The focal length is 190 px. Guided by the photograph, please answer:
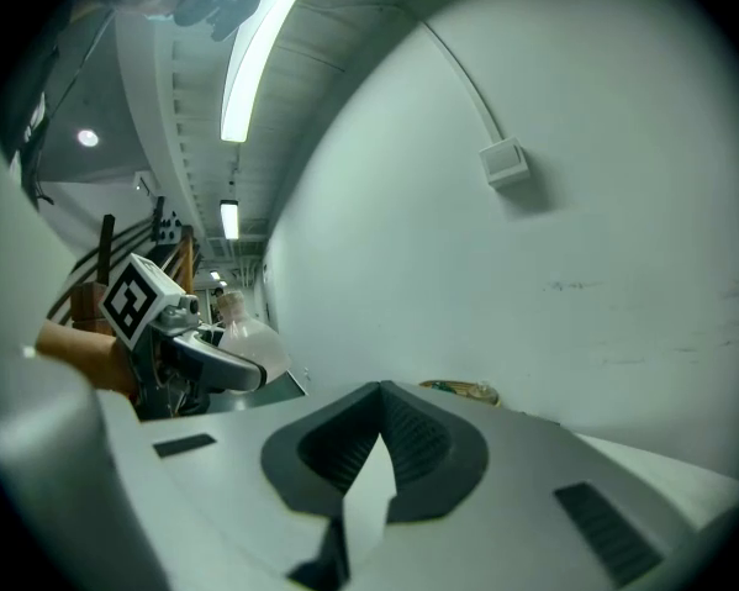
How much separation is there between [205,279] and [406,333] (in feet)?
18.511

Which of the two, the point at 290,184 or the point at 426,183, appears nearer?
the point at 426,183

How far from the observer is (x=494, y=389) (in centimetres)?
35.6

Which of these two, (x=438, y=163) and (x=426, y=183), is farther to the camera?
(x=426, y=183)

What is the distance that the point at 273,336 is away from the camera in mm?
193

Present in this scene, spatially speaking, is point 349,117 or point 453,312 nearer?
point 453,312

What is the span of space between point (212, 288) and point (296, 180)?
4.684 m

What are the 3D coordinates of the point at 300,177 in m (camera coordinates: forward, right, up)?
(1.394, -0.604, 1.020)

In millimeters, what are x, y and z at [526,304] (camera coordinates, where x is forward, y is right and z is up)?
(312, 319, -20)

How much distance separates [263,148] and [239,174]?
20.66 inches

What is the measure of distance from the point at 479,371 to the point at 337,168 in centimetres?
107.9

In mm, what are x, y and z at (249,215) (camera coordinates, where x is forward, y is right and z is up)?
(2649, -1996, 1315)

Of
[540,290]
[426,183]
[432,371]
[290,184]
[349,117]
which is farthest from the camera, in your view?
[290,184]

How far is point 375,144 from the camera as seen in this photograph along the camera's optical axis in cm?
61.5

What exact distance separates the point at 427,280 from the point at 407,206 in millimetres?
241

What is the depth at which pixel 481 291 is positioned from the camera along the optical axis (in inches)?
15.38

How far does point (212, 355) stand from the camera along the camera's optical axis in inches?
5.02

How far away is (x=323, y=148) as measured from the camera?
99.7cm

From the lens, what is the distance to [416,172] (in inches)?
19.31

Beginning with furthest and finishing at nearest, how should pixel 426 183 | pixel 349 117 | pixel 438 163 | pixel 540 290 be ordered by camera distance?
pixel 349 117, pixel 426 183, pixel 438 163, pixel 540 290

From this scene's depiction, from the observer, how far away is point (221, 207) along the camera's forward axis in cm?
170.9

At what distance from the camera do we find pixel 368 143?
2.130 ft

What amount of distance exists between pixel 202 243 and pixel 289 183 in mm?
2628
